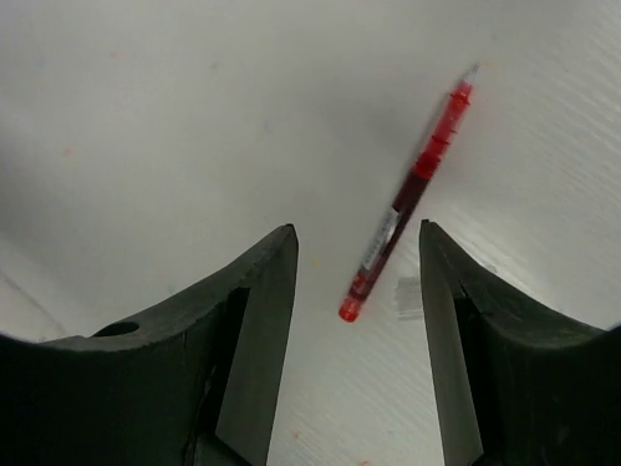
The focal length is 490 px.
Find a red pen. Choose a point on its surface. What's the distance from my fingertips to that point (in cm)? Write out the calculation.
Where the fingertips would meet: at (357, 234), depth ~ 14.9 cm
Red pen: at (395, 219), depth ~ 20.5 cm
Ahead = object depth - fingertip depth = 20.5 - 14.9 = 5.6 cm
Right of the fingertips ~ 1.4 cm
Down from the fingertips ~ 0.1 cm
Distance = sqrt(ahead**2 + right**2 + down**2) = sqrt(5.6**2 + 1.4**2 + 0.1**2) = 5.8 cm
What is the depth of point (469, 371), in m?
0.074
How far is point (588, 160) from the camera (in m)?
0.182
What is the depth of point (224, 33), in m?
0.215
